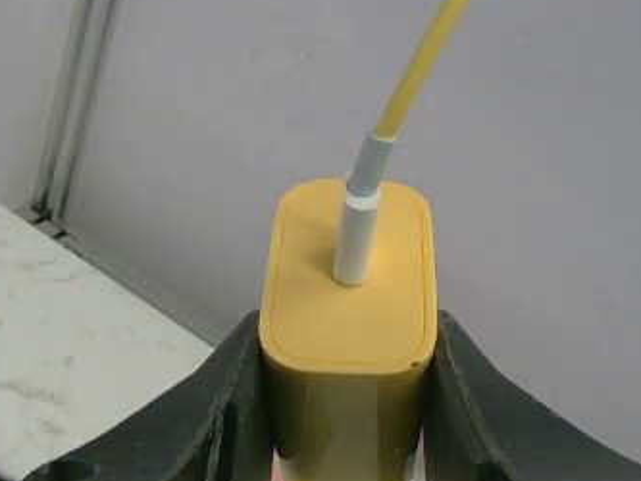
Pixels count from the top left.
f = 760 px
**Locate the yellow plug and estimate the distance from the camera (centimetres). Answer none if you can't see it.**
347,320, 12.0 centimetres

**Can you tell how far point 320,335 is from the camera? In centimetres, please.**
11.9 centimetres

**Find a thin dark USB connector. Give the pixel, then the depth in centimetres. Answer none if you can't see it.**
none

